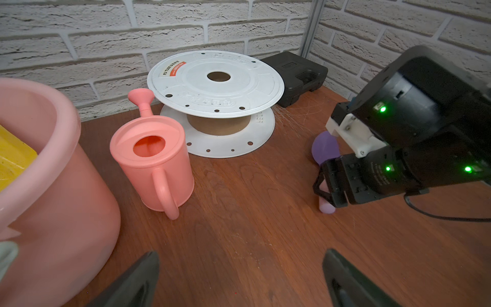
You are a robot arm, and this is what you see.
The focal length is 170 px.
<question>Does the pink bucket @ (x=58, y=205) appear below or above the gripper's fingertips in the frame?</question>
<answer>above</answer>
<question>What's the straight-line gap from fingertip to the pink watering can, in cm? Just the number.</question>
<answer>20.9</answer>
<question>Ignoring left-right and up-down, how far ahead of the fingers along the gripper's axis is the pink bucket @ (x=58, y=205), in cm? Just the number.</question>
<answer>5.2</answer>
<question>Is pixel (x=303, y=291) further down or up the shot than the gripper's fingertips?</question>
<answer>down</answer>
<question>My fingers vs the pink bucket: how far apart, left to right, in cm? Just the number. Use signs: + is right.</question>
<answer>-15.6</answer>
